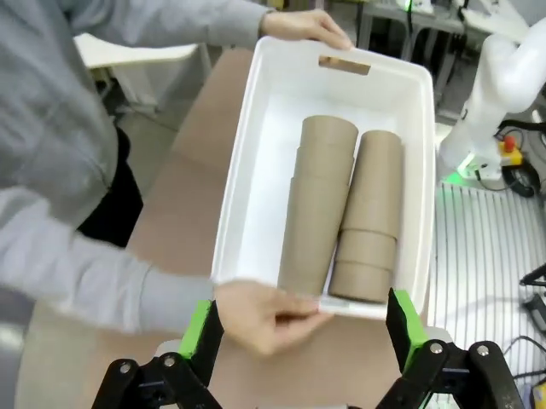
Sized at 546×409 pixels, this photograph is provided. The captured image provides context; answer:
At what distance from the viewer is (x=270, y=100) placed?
49.1 centimetres

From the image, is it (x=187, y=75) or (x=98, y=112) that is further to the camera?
(x=187, y=75)

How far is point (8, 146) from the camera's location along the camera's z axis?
13.35 inches

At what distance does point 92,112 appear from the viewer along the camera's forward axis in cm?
51.1

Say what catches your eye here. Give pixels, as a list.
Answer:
- basket (242,169)

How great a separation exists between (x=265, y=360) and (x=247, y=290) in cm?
22.2

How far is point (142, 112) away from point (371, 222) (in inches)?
87.49

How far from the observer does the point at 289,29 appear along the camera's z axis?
373mm

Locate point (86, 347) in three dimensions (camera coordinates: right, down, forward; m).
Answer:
(-0.972, 0.711, 1.295)

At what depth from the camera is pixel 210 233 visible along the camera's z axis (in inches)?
23.59

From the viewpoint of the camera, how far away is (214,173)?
66.9 cm

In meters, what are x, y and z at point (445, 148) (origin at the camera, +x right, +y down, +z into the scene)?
(0.511, -0.184, 0.811)

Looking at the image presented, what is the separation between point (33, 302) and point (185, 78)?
1.99m

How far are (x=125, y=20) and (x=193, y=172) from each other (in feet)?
1.19

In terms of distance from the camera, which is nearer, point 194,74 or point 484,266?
point 484,266

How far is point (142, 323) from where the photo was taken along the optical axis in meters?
0.32

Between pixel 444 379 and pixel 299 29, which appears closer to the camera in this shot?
pixel 444 379

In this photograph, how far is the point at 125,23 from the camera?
0.40m
